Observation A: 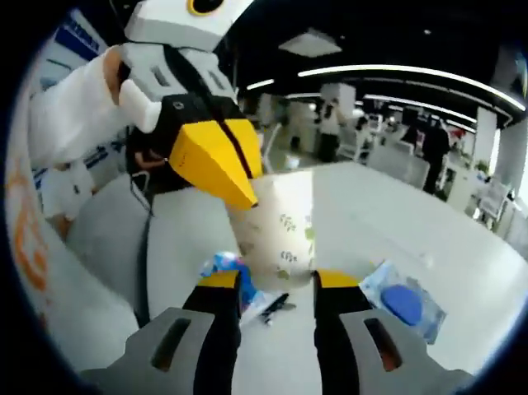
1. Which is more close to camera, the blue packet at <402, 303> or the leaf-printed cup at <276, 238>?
The leaf-printed cup.
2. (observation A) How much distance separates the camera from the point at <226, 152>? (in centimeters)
Roughly 7.6 centimeters.
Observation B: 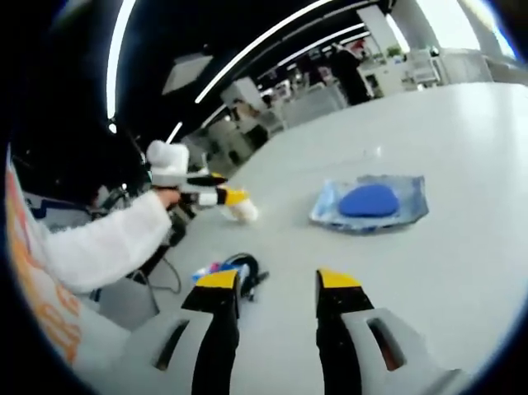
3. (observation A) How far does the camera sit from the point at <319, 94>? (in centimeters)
Roughly 404.7 centimeters.
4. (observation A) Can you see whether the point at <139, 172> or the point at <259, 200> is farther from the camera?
The point at <139, 172>.
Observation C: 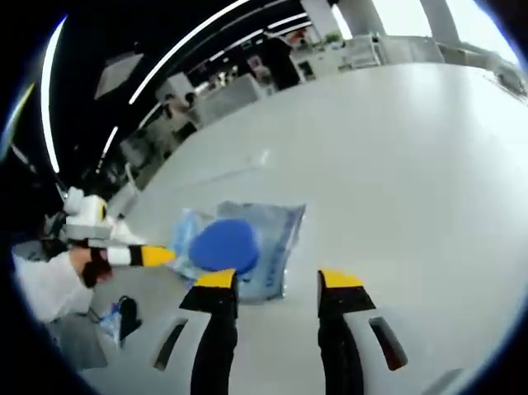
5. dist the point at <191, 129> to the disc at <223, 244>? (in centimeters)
Roughly 328.2 centimeters.
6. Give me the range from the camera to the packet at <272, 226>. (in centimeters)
Roughly 18.7 centimeters.
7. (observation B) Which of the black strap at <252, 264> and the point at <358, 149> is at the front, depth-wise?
The black strap at <252, 264>.
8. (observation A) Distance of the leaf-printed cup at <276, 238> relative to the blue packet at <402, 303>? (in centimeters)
Roughly 31.9 centimeters.
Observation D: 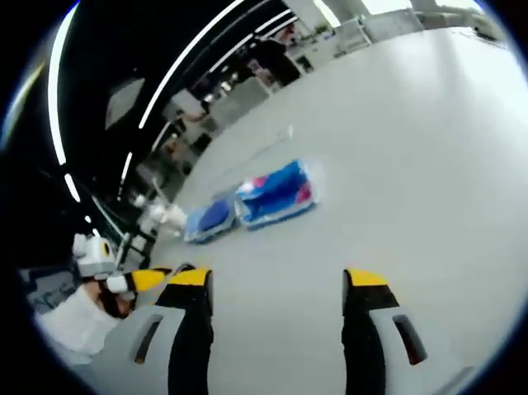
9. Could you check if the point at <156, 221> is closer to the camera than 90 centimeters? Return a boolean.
True
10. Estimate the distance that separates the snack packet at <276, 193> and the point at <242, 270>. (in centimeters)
Roughly 12.8 centimeters.
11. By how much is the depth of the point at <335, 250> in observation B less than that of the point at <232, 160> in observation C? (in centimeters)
13.8 centimeters.
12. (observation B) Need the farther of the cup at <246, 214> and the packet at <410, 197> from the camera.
The cup.
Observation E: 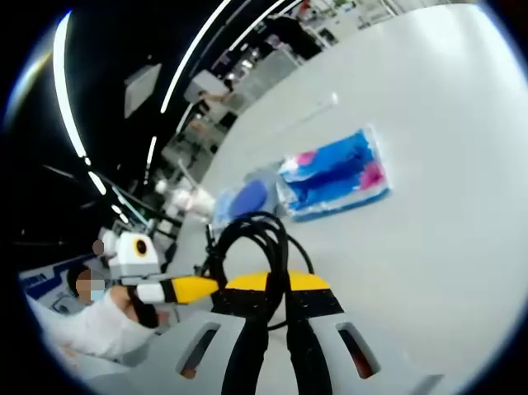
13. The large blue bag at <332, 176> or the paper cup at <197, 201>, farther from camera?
The paper cup.
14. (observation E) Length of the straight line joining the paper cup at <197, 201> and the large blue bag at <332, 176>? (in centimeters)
Roughly 29.9 centimeters.
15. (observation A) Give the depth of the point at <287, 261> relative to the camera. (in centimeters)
Roughly 9.9 centimeters.
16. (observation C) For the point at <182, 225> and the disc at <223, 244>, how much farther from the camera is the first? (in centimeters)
Roughly 5.1 centimeters.
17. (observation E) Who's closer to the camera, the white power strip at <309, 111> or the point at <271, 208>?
The point at <271, 208>.
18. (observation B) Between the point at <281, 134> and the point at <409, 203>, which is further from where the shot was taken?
The point at <281, 134>.
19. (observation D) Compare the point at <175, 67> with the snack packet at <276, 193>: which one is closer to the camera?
The snack packet at <276, 193>.
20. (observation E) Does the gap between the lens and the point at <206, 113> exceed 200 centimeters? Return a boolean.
True
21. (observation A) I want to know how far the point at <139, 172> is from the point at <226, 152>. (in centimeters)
Roughly 186.5 centimeters.
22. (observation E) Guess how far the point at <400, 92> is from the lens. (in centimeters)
Roughly 18.0 centimeters.
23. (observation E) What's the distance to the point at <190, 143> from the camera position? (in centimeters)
Roughly 438.6 centimeters.
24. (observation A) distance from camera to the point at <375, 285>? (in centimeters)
Roughly 26.1 centimeters.
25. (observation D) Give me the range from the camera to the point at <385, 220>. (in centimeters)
Roughly 15.0 centimeters.
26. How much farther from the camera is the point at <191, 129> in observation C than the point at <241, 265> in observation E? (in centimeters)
259.9 centimeters.
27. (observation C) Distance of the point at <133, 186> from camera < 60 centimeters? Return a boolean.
False
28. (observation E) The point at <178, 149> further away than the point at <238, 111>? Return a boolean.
True
